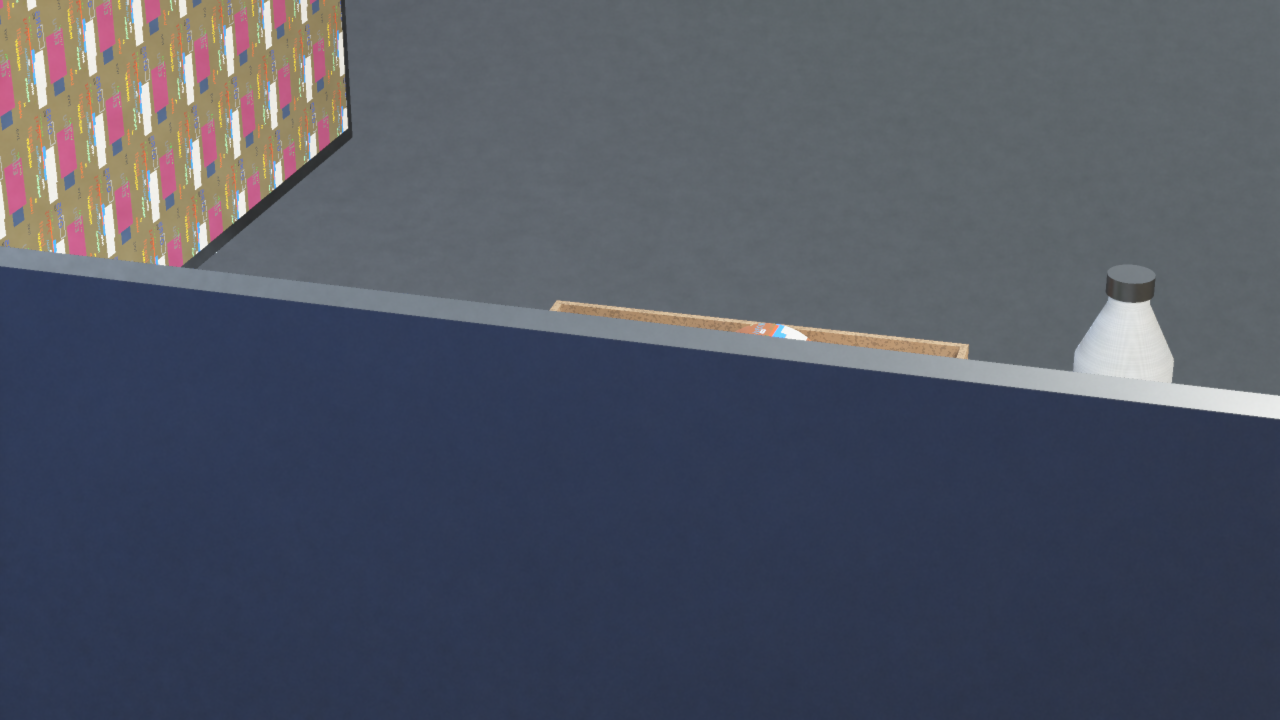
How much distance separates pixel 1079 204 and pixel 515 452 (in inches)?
146.09

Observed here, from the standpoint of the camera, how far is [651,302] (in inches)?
167.40

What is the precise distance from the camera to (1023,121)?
16.550 ft

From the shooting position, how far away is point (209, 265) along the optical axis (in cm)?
440.0

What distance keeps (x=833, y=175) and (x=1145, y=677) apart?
3.80 m

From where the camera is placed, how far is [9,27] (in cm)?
146.6

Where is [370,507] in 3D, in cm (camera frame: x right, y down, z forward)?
(-11.7, 6.4, 108.4)

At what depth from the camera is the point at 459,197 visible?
4685mm

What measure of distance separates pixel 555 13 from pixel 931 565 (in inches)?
187.56

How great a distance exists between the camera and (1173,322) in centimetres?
417.2

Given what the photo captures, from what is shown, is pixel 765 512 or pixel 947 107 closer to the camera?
pixel 765 512

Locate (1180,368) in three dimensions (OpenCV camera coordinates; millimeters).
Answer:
(868, 14, 4014)

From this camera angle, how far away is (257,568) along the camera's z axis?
1.11m

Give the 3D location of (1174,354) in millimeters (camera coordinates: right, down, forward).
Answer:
(869, -9, 4061)

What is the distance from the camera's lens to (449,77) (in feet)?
17.38

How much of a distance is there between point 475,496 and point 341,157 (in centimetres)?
386.9

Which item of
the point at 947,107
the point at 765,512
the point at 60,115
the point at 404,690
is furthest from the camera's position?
the point at 947,107

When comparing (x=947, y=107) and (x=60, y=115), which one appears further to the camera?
(x=947, y=107)

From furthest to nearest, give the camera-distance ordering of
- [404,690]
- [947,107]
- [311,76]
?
[947,107]
[311,76]
[404,690]

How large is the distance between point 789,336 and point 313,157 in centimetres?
42.8

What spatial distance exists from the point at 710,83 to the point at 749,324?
3.53 metres

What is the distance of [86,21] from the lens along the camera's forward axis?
1551 millimetres

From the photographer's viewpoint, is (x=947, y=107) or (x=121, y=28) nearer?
(x=121, y=28)
